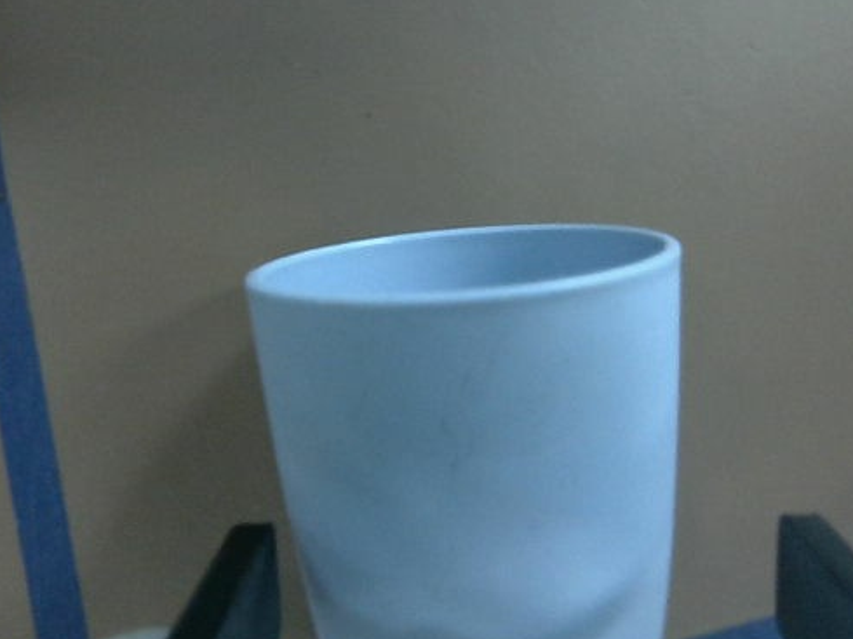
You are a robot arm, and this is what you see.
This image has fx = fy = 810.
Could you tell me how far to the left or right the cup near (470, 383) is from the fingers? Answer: Estimate: 1.0 cm left.
